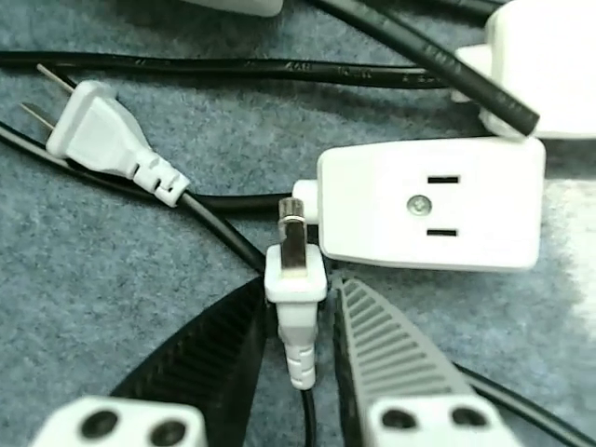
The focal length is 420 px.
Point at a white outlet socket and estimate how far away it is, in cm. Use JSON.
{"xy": [428, 199], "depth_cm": 9.8}
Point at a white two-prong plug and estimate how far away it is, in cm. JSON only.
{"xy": [296, 276], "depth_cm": 10.9}
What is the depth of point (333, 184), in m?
0.10
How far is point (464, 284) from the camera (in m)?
0.12
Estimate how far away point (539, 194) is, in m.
0.09
